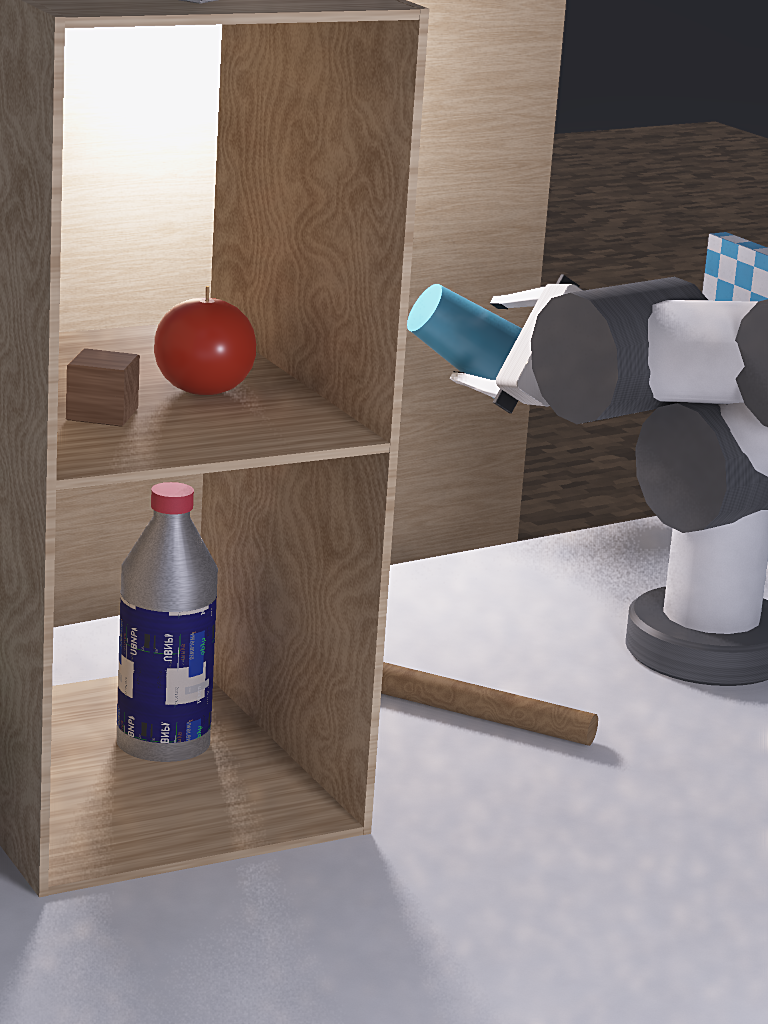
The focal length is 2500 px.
Operator: Point [657, 270] vs the bottle at [167, 634]: how much deeper into the scene is the first? [cm] Roughly is fine. Number only.
Robot: 440
Operator: Need to know the nearer one: point [221, 536] or the cup at [462, 332].
Robot: point [221, 536]
Operator: Estimate the extra distance from the camera to point [217, 523] compared with the cube at [102, 387]. [cm] Roughly is fine. Number only.
Robot: 28
Operator: Are the camera and point [122, 679] more than 90 centimetres apart? Write 1 for yes and 0 for no.
Robot: 1
Operator: Estimate the distance from the camera to point [228, 190]. [cm] Roughly is fine. Number only.
Robot: 181
Operator: Say how far the cup at [462, 332] is from the bottle at [167, 634]. [cm] Roughly is fine. Number only.
Robot: 55
Operator: Along the viewing direction, how far away is point [182, 332]? [cm] Roughly is fine. Number only.
Robot: 167
